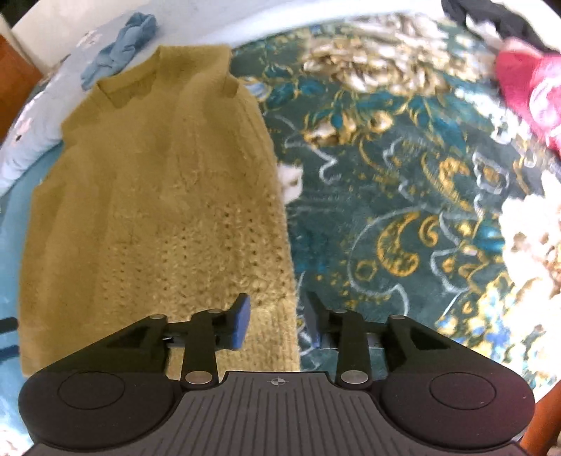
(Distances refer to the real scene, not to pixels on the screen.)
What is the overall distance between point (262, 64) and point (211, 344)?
411 millimetres

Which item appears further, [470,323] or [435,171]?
[435,171]

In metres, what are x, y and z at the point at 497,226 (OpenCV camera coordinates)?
(0.214, -0.015, 0.189)

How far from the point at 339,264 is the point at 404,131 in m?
0.170

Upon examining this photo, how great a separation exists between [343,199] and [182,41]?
1.485 feet

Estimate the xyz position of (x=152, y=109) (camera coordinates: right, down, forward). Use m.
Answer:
(-0.193, -0.199, 0.325)

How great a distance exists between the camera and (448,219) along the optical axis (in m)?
0.202

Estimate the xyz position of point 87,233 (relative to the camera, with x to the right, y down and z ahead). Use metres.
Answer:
(-0.237, -0.010, 0.258)

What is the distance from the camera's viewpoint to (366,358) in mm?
64

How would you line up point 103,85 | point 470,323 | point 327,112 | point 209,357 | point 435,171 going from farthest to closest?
point 103,85
point 327,112
point 435,171
point 470,323
point 209,357

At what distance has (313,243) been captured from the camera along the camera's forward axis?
0.219 metres

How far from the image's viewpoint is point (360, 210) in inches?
8.71

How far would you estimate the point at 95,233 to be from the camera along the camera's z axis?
10.06 inches

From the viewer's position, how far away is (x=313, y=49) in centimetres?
33.8

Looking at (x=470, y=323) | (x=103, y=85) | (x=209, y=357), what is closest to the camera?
(x=209, y=357)

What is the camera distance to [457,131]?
0.235 meters

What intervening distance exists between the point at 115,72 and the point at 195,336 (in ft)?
1.850

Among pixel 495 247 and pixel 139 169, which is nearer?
pixel 495 247

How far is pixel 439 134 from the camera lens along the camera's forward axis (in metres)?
0.236

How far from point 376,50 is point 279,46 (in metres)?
0.164

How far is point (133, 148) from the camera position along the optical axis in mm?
299

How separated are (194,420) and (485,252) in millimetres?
252

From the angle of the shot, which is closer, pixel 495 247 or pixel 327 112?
pixel 495 247
